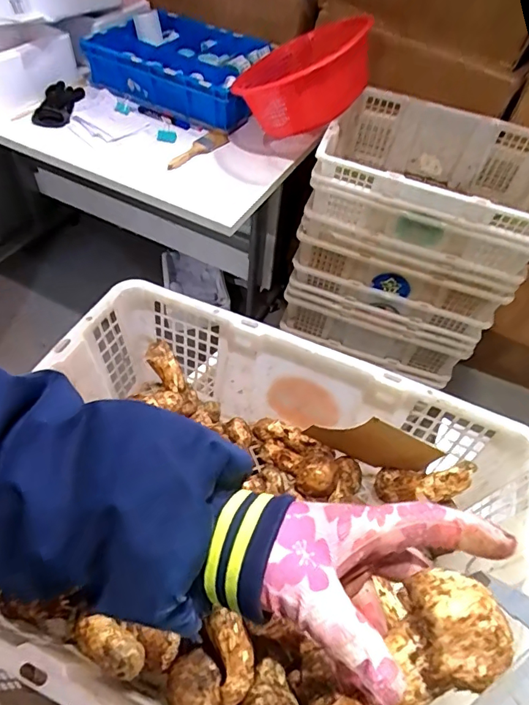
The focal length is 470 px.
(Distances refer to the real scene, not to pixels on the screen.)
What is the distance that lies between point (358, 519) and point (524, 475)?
0.284 m

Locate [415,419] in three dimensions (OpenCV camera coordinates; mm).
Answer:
(164, 73, 510)

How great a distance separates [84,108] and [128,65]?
16.1cm

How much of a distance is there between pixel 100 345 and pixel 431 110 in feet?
3.142

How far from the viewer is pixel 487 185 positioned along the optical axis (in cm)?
113.4

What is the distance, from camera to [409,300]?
42.69 inches

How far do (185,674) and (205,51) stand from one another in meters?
1.384

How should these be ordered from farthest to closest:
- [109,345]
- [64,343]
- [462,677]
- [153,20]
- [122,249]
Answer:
[122,249]
[153,20]
[109,345]
[64,343]
[462,677]

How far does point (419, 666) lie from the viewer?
0.210m

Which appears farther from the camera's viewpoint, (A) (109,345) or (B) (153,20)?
(B) (153,20)

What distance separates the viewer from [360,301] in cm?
113.8

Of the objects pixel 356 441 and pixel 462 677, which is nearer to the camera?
pixel 462 677

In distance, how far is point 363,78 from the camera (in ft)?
3.357

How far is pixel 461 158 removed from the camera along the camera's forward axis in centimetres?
111.1

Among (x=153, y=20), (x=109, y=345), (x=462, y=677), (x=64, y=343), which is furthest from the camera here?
(x=153, y=20)

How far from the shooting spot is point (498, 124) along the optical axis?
1040 mm

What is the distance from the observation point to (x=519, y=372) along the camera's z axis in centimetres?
156.8

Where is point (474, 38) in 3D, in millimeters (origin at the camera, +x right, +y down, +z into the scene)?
(480, -719, 1077)

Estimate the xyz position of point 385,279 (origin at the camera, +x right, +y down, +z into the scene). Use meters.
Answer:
(0.275, -0.166, 1.069)

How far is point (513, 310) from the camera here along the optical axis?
56.66 inches

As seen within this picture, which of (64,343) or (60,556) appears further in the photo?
(64,343)

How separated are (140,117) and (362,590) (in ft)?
4.061

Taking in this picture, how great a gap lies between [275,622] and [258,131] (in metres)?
1.106
